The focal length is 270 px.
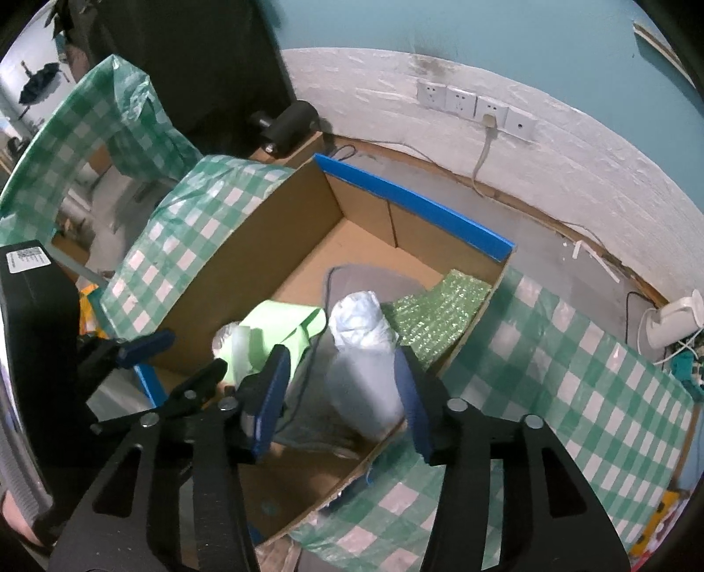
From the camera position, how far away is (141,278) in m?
0.406

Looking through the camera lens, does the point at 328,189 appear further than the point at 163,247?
No

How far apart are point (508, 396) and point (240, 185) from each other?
506mm

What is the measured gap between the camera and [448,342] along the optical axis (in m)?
0.204

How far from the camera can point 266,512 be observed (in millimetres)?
172

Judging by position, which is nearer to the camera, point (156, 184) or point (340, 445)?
point (340, 445)

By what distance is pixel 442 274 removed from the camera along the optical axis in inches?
11.24

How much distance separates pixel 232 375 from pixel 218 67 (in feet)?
2.709

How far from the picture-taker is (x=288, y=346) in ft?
0.866

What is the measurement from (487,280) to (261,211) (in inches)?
8.98

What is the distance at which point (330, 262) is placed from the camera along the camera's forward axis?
33.6 centimetres

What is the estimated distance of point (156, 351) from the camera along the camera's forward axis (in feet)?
0.553

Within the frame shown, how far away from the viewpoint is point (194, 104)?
1.873 ft

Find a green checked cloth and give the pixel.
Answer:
[572, 374]

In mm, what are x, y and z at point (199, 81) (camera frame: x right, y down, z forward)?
(-403, -582, 535)

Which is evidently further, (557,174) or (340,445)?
(557,174)

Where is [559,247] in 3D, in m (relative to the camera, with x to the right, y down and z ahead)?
(0.681, -0.118, 0.639)

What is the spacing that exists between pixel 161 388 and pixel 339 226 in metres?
0.292
